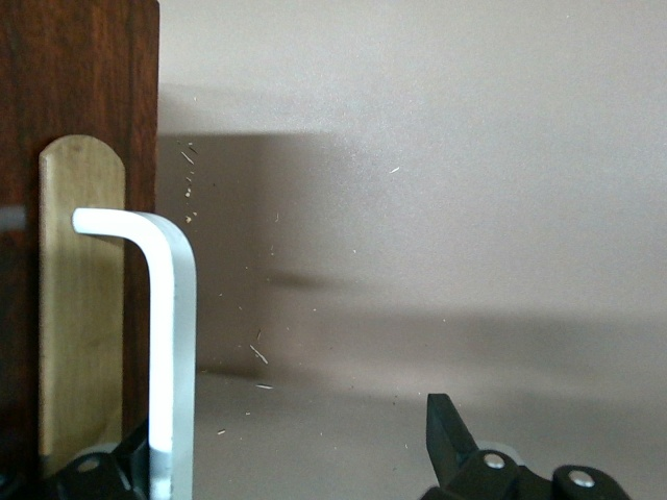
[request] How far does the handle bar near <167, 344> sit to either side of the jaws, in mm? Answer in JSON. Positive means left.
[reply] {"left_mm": 36}
